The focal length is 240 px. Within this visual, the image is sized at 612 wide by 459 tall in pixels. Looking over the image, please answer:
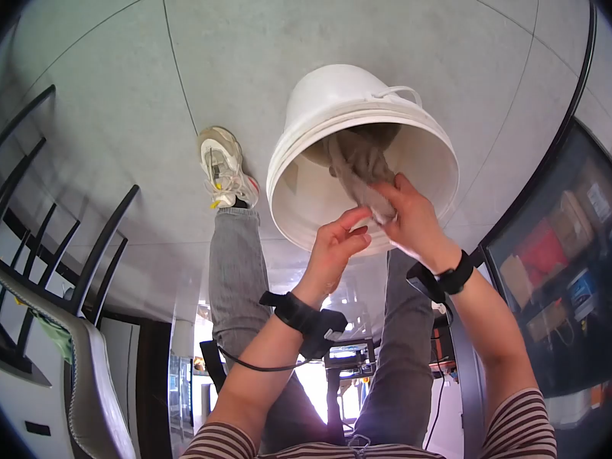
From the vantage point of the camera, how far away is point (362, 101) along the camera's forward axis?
0.679 feet

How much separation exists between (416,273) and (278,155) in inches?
9.60

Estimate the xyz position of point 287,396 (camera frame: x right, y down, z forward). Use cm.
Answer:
(-3.2, 28.2, 32.2)

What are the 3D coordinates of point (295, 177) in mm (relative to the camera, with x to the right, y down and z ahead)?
(-19, -93, 414)

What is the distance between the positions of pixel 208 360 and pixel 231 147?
1.373ft

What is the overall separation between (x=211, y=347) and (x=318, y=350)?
197 millimetres

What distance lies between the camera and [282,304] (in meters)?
0.287

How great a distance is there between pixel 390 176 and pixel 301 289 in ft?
0.641

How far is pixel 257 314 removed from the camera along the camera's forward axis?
1.238 feet

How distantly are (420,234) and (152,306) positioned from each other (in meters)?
2.507

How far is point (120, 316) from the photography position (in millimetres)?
1734

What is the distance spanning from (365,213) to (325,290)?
0.111 m

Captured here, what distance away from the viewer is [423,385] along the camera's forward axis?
0.342 meters

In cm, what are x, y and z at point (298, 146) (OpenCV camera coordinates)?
(-0.8, -8.1, 22.2)

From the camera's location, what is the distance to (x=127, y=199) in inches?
20.74

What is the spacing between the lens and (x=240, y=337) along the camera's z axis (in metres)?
0.340

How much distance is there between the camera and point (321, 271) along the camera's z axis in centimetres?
27.1

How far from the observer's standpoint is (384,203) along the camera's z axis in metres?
0.283
